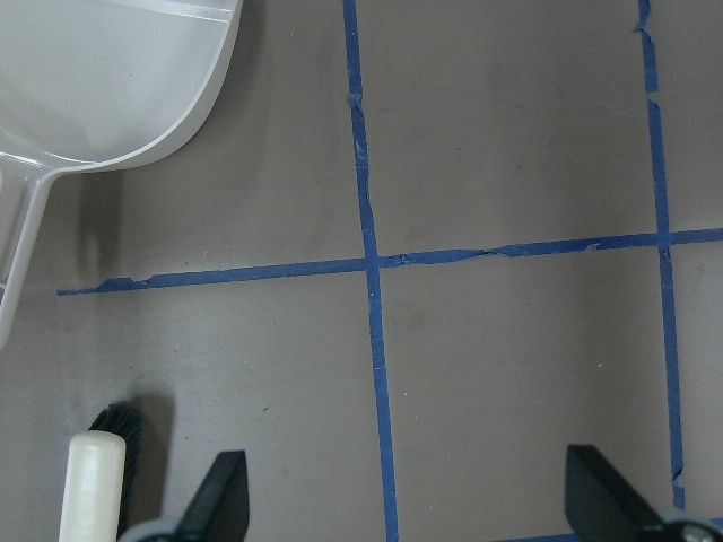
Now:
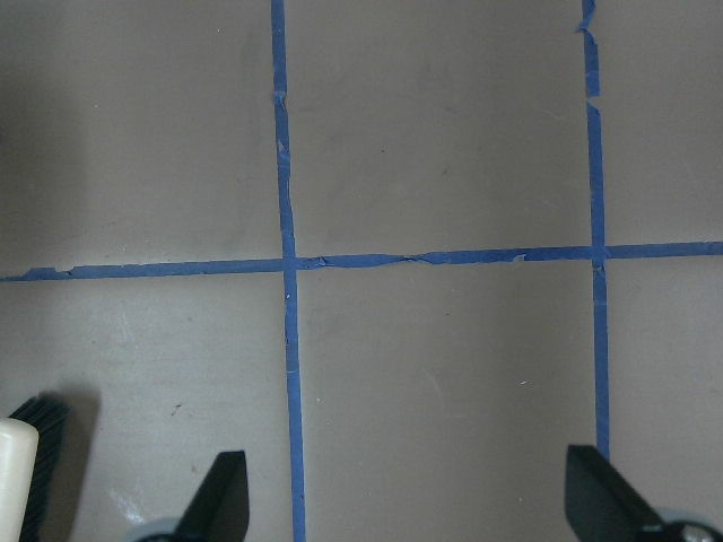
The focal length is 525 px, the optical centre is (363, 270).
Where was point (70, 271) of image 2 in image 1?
[148, 280]
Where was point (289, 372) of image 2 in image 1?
[375, 368]
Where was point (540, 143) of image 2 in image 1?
[606, 138]
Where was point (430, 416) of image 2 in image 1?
[514, 403]
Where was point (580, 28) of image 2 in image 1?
[637, 29]
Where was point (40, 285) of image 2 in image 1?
[116, 295]
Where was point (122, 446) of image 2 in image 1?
[209, 453]
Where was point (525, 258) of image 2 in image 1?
[597, 246]
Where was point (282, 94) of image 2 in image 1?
[359, 96]
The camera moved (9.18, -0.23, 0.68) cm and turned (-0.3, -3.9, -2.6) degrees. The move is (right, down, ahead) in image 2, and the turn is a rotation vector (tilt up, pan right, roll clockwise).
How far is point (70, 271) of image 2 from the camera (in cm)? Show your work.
Match in image 1: (148, 280)
Lens distortion: small
With the camera's turn undone = (148, 280) rotated by (0.3, 3.9, 2.6) degrees = (188, 268)
Parallax in x = 188 - 70 = 118 px
Pixels from centre = 188 - 363 = -175 px
Depth = (focal length * move right - pixels from centre * move ahead) / parallax = (525 * 9.18 - (-175) * 0.68) / 118 = (4819.5 - (-119)) / 118 = 4938.5 / 118 = 41.9 cm
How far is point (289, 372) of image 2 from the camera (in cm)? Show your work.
Match in image 1: (375, 368)
Lens distortion: small
With the camera's turn undone = (375, 368) rotated by (0.3, 3.9, 2.6) degrees = (406, 367)
Parallax in x = 406 - 289 = 117 px
Pixels from centre = 406 - 363 = 43 px
Depth = (focal length * move right - pixels from centre * move ahead) / parallax = (525 * 9.18 - 43 * 0.68) / 117 = (4819.5 - 29.24) / 117 = 4790.26 / 117 = 40.9 cm
